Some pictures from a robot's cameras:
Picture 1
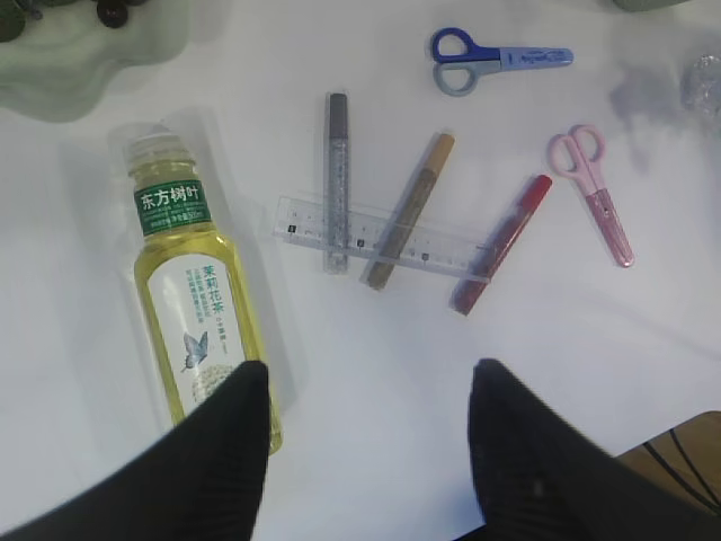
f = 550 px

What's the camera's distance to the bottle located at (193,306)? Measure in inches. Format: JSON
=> {"result_in": 12.6}
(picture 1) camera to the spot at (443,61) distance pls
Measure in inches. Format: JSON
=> {"result_in": 17.0}
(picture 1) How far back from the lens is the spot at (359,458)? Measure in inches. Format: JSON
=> {"result_in": 15.9}
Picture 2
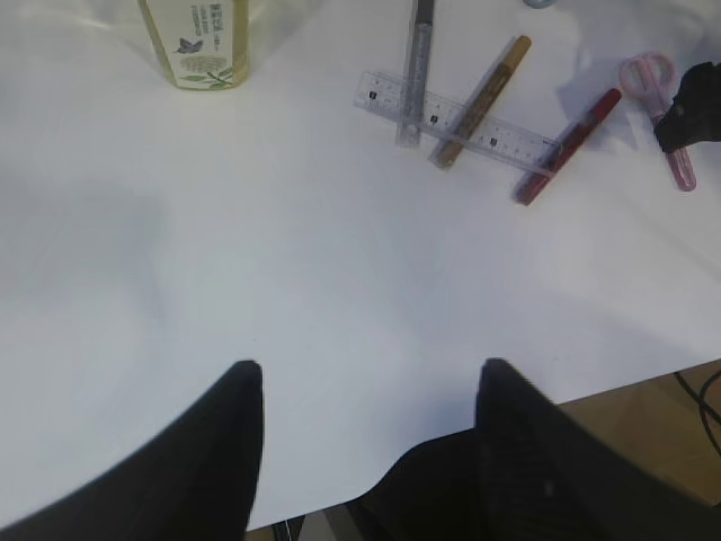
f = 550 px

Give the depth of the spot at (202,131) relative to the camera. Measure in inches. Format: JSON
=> {"result_in": 15.8}
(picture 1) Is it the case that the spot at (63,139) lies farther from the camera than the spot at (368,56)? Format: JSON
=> {"result": false}
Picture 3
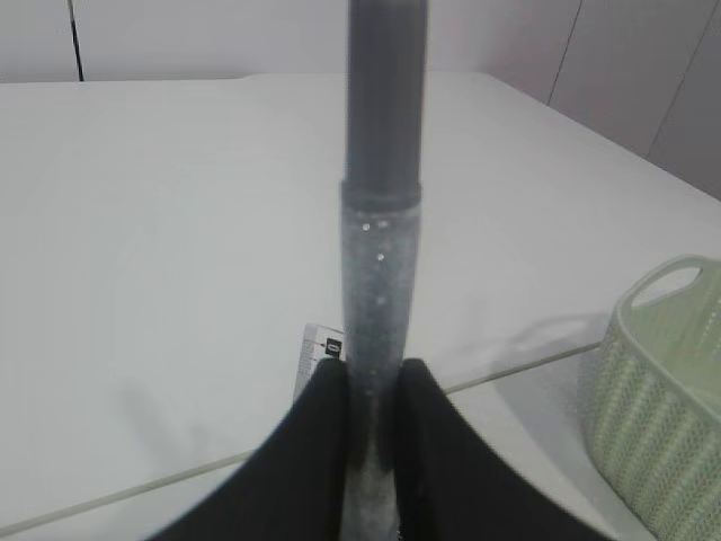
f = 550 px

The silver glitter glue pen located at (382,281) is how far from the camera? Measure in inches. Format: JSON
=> {"result_in": 3.9}
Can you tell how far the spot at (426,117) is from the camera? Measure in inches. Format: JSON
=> {"result_in": 28.6}
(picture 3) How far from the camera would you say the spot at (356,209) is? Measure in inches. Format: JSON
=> {"result_in": 3.8}
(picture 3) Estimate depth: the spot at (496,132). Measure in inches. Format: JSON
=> {"result_in": 28.2}
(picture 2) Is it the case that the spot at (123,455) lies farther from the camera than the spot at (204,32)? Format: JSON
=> {"result": true}
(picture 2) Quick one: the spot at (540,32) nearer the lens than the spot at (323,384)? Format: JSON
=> {"result": false}
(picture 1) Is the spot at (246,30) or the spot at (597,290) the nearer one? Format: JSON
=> {"result": "spot at (246,30)"}
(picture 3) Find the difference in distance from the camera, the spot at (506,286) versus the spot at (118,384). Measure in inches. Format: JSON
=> {"result_in": 5.0}
